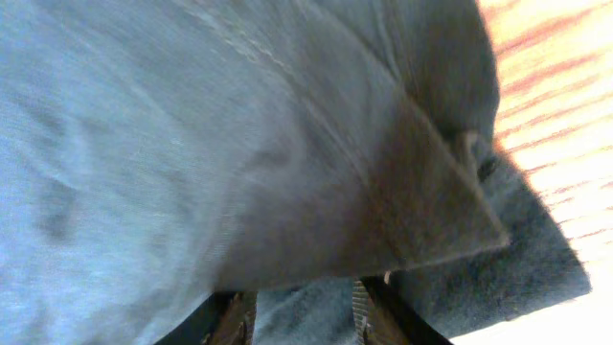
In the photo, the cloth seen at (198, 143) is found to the left of the gripper.
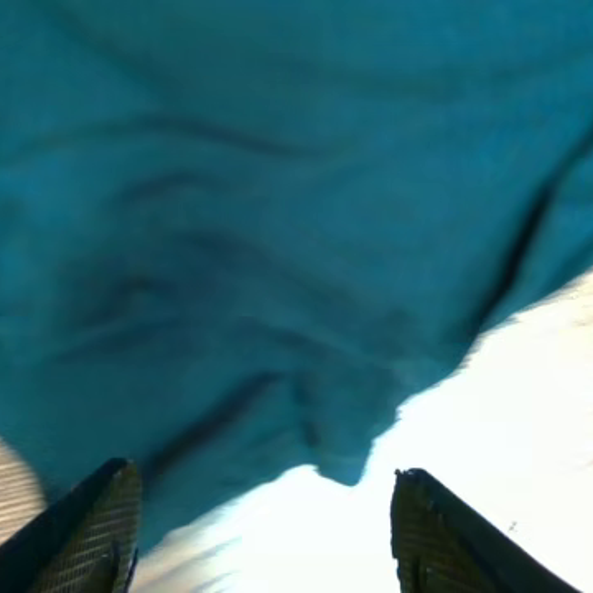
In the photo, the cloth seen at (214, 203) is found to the left of the gripper.
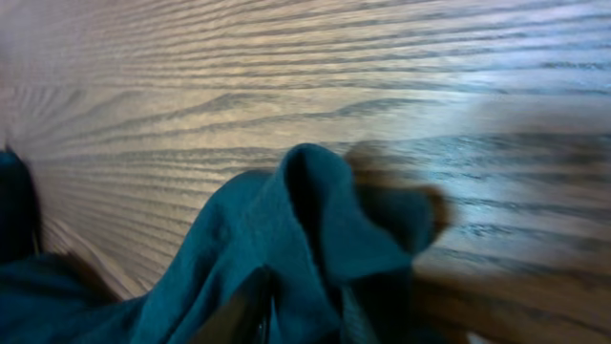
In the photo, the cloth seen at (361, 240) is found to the right of the gripper.
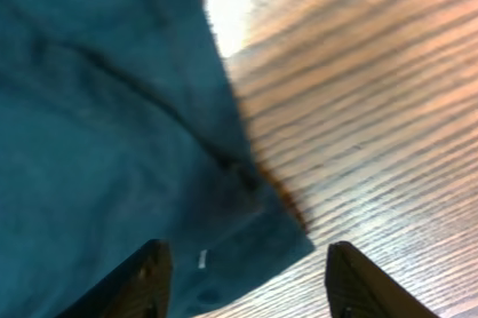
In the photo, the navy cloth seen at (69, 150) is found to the left of the gripper.
